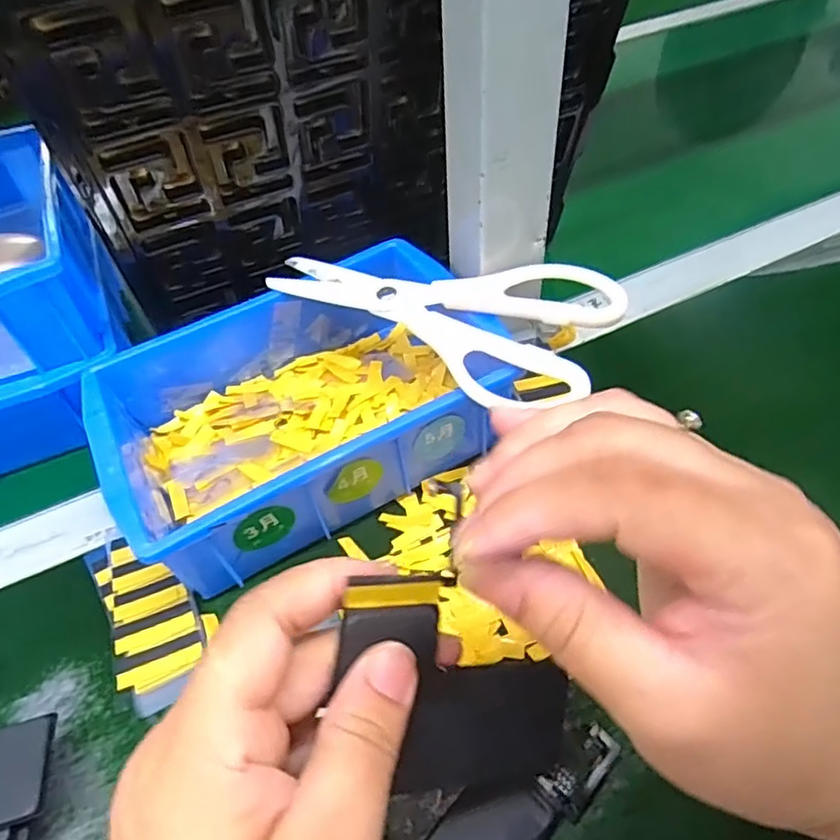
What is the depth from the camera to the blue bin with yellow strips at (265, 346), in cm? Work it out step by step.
Edge pixels: (85, 429), (450, 275)
Real size parallel to the image plane ~ 21.2 cm
Apparent size = sqrt((450 - 85)**2 + (429 - 275)**2) = 396 px
Focal length ~ 610 px
Distance = focal length * real size / apparent size = 610 * 21.2 / 396 = 32.7 cm
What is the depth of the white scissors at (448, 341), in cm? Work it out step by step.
Edge pixels: (270, 289), (628, 298)
Real size parallel to the image plane ~ 18.6 cm
Apparent size = sqrt((628 - 270)**2 + (298 - 289)**2) = 358 px
Distance = focal length * real size / apparent size = 610 * 18.6 / 358 = 31.7 cm
